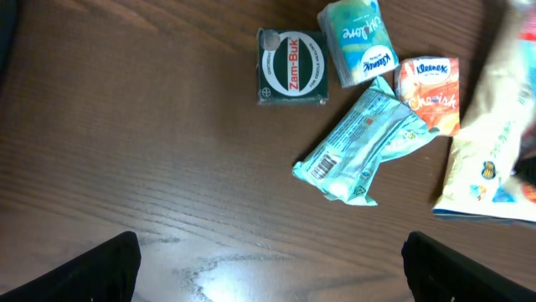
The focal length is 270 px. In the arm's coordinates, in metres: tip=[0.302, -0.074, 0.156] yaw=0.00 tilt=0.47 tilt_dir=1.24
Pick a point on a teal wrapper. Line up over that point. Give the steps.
Teal wrapper: at (380, 132)
Spot straight below the gripper: (240, 185)
Offset right in the picture ≈ 0.121 m
Offset up in the picture ≈ 0.051 m
Picture right, in the arm's axes = (cos(yaw), sin(yaw)) = (cos(0.00), sin(0.00)) = (1.000, 0.000)
Picture up, in the arm's axes = (-sin(yaw), cos(yaw)) = (0.000, 1.000)
Move = offset right × picture right + offset up × picture up = 0.121 × (1.000, 0.000) + 0.051 × (0.000, 1.000) = (0.121, 0.051) m
New position = tip + move = (0.302, -0.074) + (0.121, 0.051) = (0.423, -0.023) m
Length of the move = √(0.121² + 0.051²) = 0.131 m
Lined up to begin with (within 0.02 m)? 0.131 ≥ 0.02, so no
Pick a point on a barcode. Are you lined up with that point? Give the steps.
Barcode: at (328, 163)
Spot straight below the gripper: (240, 185)
Offset right in the picture ≈ 0.077 m
Offset up in the picture ≈ 0.023 m
Picture right, in the arm's axes = (cos(yaw), sin(yaw)) = (cos(0.00), sin(0.00)) = (1.000, 0.000)
Picture up, in the arm's axes = (-sin(yaw), cos(yaw)) = (0.000, 1.000)
Move = offset right × picture right + offset up × picture up = 0.077 × (1.000, 0.000) + 0.023 × (0.000, 1.000) = (0.077, 0.023) m
New position = tip + move = (0.302, -0.074) + (0.077, 0.023) = (0.379, -0.051) m
Length of the move = √(0.077² + 0.023²) = 0.080 m
Lined up (within 0.02 m)? 0.080 ≥ 0.02, so no
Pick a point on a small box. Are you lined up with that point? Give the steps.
Small box: at (293, 49)
Spot straight below the gripper: (240, 185)
Offset right in the picture ≈ 0.043 m
Offset up in the picture ≈ 0.122 m
Picture right, in the arm's axes = (cos(yaw), sin(yaw)) = (cos(0.00), sin(0.00)) = (1.000, 0.000)
Picture up, in the arm's axes = (-sin(yaw), cos(yaw)) = (0.000, 1.000)
Move = offset right × picture right + offset up × picture up = 0.043 × (1.000, 0.000) + 0.122 × (0.000, 1.000) = (0.043, 0.122) m
New position = tip + move = (0.302, -0.074) + (0.043, 0.122) = (0.345, 0.048) m
Length of the move = √(0.043² + 0.122²) = 0.129 m
Lined up (within 0.02 m)? 0.129 ≥ 0.02, so no
